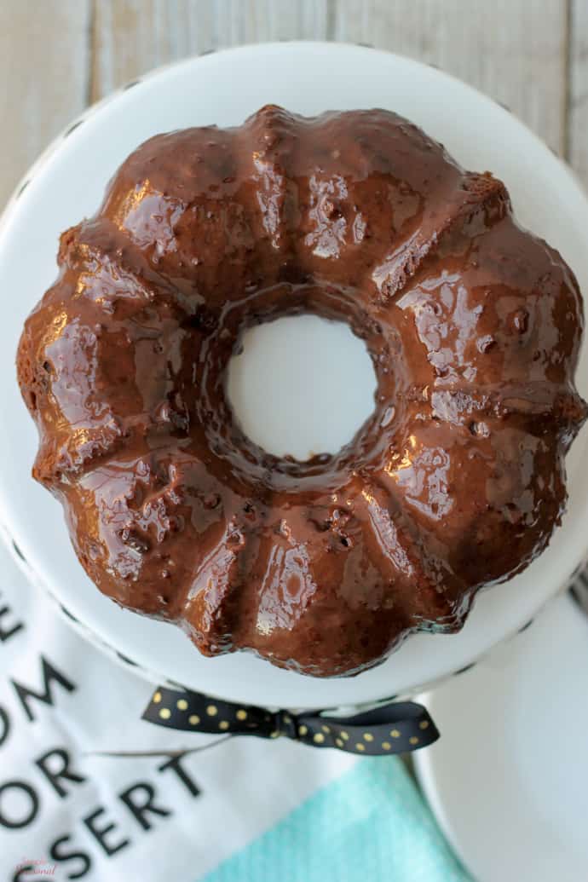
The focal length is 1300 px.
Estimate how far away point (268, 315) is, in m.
0.55
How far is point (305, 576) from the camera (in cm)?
50.2
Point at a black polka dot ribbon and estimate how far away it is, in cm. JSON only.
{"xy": [296, 726], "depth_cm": 59.2}
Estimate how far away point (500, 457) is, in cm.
49.9
